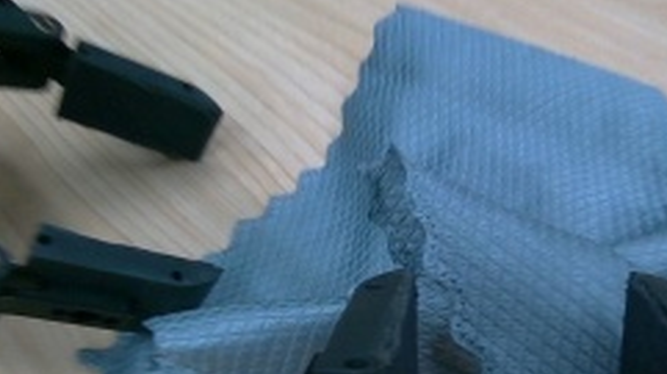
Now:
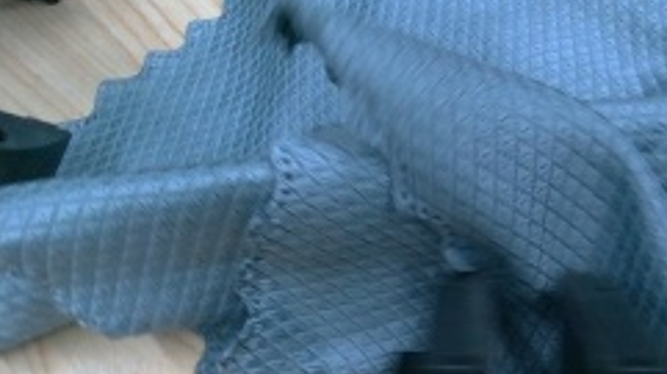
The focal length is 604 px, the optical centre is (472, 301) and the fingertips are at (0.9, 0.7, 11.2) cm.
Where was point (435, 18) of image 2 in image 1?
[497, 169]
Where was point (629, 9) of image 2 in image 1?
[651, 156]
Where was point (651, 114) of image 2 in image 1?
out of view
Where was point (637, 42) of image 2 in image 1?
[660, 182]
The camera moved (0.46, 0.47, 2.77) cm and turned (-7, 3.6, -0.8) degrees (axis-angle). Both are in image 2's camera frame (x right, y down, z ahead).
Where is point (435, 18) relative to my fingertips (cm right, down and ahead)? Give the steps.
Same point in image 1: (497, 169)
Lens distortion: small
With the camera's turn undone = (497, 169) rotated by (7, -3.6, 0.8) degrees = (462, 89)
Disparity in y = 89 - 18 = 71 px
Pixels from centre = 89 - 301 = -212 px
Depth = (focal length * move down - pixels from centre * move ahead) / disparity = (604 * 0.47 - (-212) * 2.77) / 71 = (283.88 - (-587.24)) / 71 = 871.12 / 71 = 12.3 cm
Right of the camera = (x - centre x) * depth / focal length = (435 - 472) * 12.3 / 604 = -0.8 cm
Down from the camera = (y - centre y) * depth / focal length = (18 - 301) * 12.3 / 604 = -5.8 cm
Offset = (right, down, depth) - fingertips = (-0.8, -5.8, 12.3) - (0.9, 0.7, 11.2) = (-1.7, -6.5, 1.1) cm
Between the fingers? no
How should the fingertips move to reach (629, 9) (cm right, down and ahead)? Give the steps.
Same point in image 1: (651, 156)
Lens distortion: small
With the camera's turn undone = (651, 156) rotated by (7, -3.6, 0.8) degrees = (619, 81)
Disparity in y = 81 - 9 = 72 px
Pixels from centre = 81 - 301 = -220 px
Depth = (focal length * move down - pixels from centre * move ahead) / disparity = (604 * 0.47 - (-220) * 2.77) / 72 = (283.88 - (-609.4)) / 72 = 893.28 / 72 = 12.4 cm
Right of the camera = (x - centre x) * depth / focal length = (629 - 472) * 12.4 / 604 = 3.2 cm
Down from the camera = (y - centre y) * depth / focal length = (9 - 301) * 12.4 / 604 = -6.0 cm
Offset = (right, down, depth) - fingertips = (3.2, -6.0, 12.4) - (0.9, 0.7, 11.2) = (2.3, -6.7, 1.2) cm
Between the fingers? no
